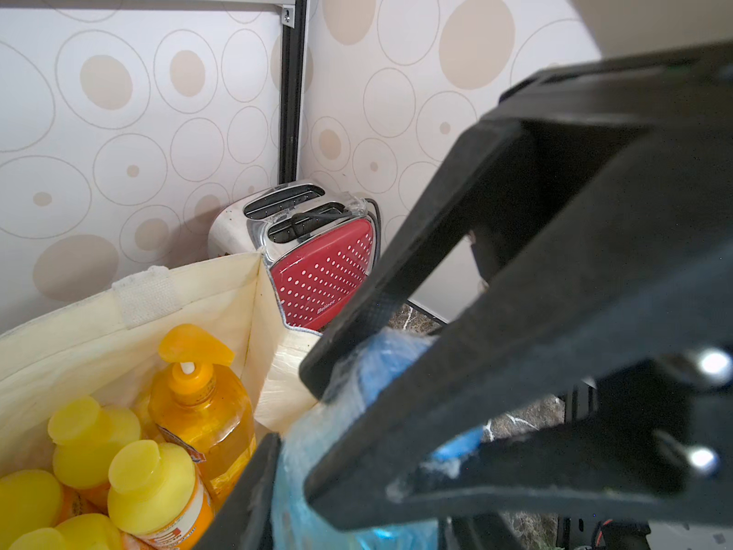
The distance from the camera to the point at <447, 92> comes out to 49.5 cm.
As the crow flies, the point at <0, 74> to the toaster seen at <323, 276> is 40.2 cm.
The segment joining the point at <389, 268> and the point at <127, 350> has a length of 25.0 cm.
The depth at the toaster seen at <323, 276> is 48.5 cm.
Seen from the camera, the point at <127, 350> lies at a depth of 22.8 cm.
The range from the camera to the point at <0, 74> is 29.3 cm.
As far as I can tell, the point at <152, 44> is 39.3 cm from the camera.
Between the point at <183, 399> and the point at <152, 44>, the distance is 42.8 cm.
